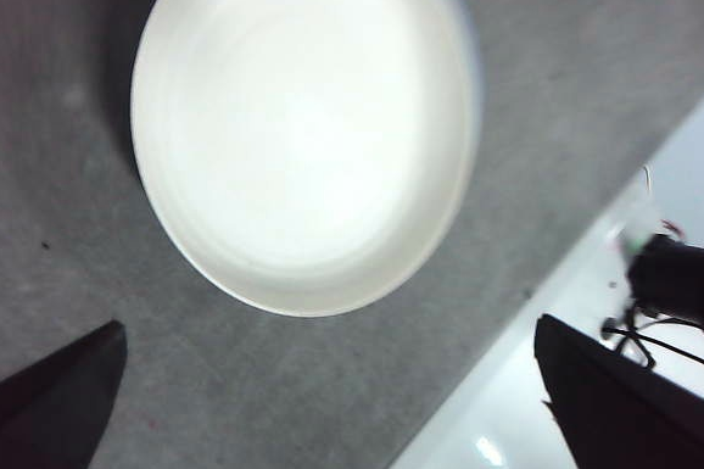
<question>The white plate @ (305, 110) — how much sideways and how much up or down to line up in cm?</question>
<answer>left: 1.7 and up: 1.0</answer>
<question>Robot self-check: advance 9 cm in gripper direction; still short of the white plate @ (305, 110)?</question>
<answer>yes</answer>
